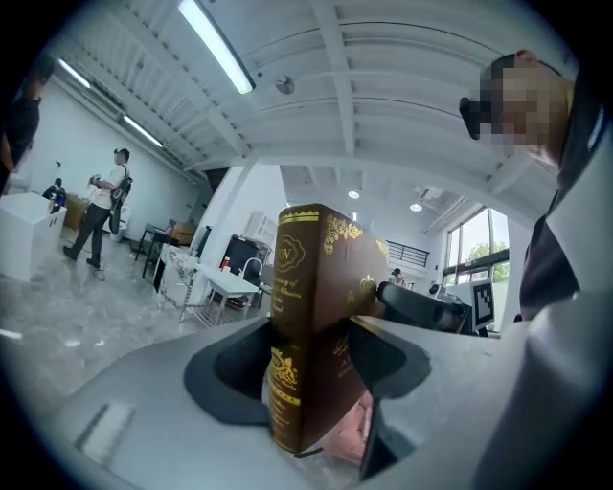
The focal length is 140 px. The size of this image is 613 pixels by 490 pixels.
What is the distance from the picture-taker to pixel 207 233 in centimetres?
221.8

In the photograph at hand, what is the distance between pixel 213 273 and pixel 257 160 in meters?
1.788

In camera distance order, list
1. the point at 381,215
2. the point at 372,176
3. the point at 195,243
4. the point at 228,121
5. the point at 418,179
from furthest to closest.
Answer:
the point at 381,215 > the point at 372,176 > the point at 195,243 > the point at 228,121 > the point at 418,179

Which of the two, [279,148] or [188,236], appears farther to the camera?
[188,236]

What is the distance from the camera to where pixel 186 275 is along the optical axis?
5.138 ft

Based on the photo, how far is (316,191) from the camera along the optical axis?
7485 mm

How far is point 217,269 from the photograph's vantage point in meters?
1.687

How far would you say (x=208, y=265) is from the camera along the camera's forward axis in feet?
5.632

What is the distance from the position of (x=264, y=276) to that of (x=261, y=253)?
362mm

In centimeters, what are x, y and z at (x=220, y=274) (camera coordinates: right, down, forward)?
(-104.8, 34.1, 153.2)

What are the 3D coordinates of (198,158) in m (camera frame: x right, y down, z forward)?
(-2.719, -2.158, 2.698)

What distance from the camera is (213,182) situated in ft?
10.543

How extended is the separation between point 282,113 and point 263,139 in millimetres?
659

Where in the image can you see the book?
(311, 315)

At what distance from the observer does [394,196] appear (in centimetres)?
600.7

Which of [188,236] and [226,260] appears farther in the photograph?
[188,236]

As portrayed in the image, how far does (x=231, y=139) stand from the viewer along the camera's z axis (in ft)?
6.006

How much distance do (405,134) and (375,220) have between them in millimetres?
5964
